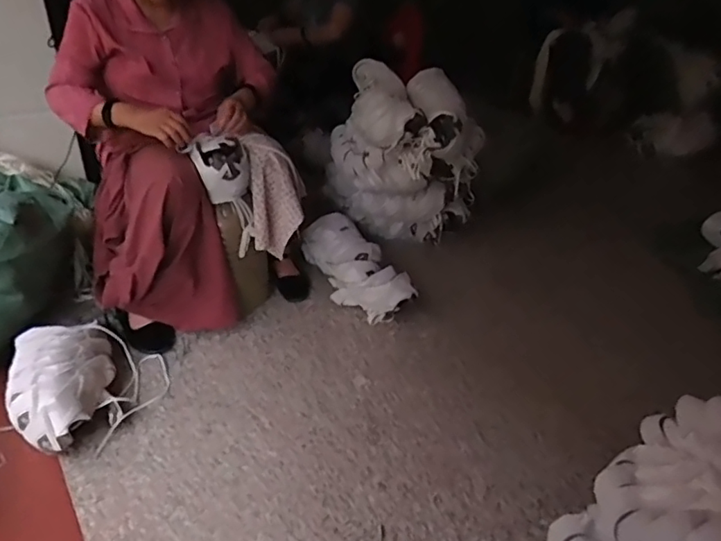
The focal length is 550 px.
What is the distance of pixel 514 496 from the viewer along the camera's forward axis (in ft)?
3.41

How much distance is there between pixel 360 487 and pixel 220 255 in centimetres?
64.7

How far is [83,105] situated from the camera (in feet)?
4.35

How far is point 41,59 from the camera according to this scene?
62.85 inches

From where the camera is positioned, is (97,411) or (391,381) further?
(391,381)

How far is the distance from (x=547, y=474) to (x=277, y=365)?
63.9 centimetres

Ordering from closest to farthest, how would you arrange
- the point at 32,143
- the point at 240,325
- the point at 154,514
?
the point at 154,514
the point at 240,325
the point at 32,143

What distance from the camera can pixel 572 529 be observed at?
2.899ft

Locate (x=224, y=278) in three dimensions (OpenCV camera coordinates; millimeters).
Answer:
(-340, 20, 1376)

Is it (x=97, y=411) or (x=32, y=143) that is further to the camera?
(x=32, y=143)

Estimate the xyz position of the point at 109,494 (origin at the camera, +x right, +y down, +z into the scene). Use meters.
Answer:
(-0.463, 0.412, 1.012)

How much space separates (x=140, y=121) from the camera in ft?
4.16

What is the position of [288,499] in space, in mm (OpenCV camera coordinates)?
(-133, 424, 1018)

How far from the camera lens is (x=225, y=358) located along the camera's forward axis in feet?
4.36

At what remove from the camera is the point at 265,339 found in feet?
4.59

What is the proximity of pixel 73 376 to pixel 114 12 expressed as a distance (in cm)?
89.7

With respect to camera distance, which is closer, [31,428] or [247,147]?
[31,428]

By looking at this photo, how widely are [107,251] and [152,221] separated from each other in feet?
0.65

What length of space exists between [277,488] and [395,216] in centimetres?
97.4

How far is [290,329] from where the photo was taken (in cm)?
144.1

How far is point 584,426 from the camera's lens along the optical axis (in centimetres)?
119.0

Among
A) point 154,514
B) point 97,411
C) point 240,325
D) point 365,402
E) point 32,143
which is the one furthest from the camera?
point 32,143

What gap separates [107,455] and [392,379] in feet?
2.05
